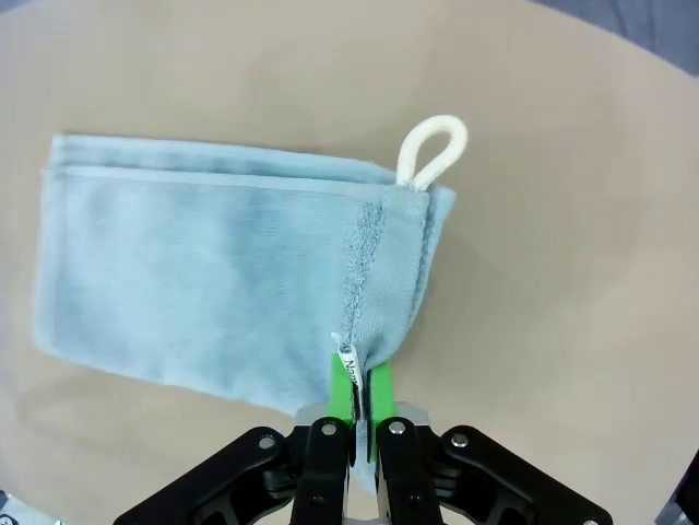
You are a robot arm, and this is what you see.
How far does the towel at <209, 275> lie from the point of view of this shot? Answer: Somewhere near 25.9 cm.
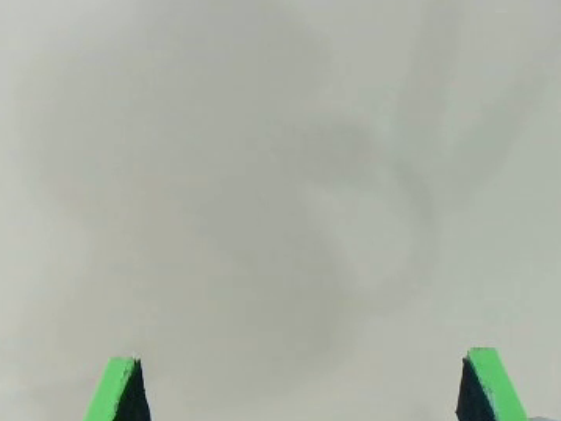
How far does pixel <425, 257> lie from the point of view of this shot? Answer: Somewhere near 29.7 cm.
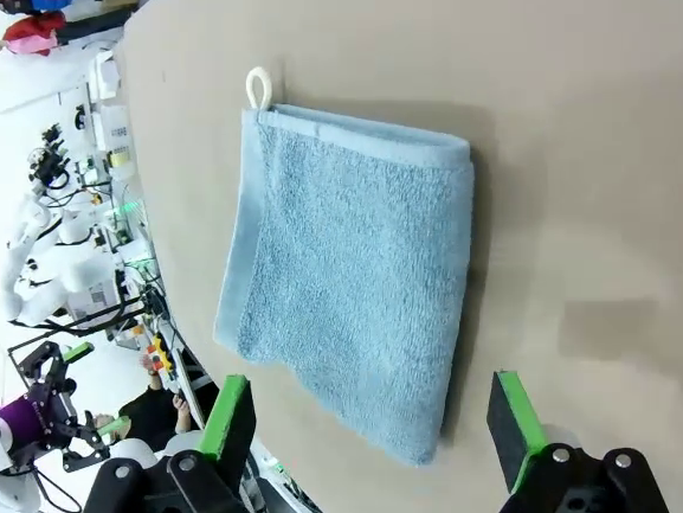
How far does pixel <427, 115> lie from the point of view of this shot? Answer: Somewhere near 17.2 cm.
